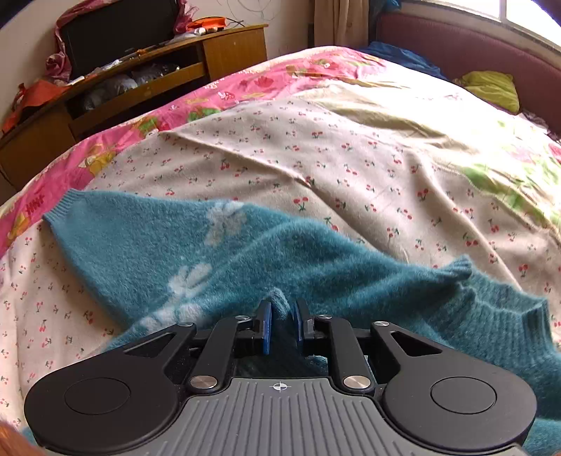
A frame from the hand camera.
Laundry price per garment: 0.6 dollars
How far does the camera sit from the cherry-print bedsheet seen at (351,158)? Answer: The cherry-print bedsheet seen at (351,158) sits about 296 mm away.
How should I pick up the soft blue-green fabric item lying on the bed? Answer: Pinch a raised fold and lift gently.
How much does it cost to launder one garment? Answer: It costs 0.6 dollars to launder one garment.
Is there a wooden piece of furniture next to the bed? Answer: Yes, there is.
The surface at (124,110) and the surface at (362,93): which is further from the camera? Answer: The surface at (124,110) is farther.
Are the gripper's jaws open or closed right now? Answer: Open.
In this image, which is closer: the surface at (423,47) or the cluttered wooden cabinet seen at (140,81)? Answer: That's the cluttered wooden cabinet seen at (140,81).
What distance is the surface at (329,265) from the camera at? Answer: It's about 199 mm away.
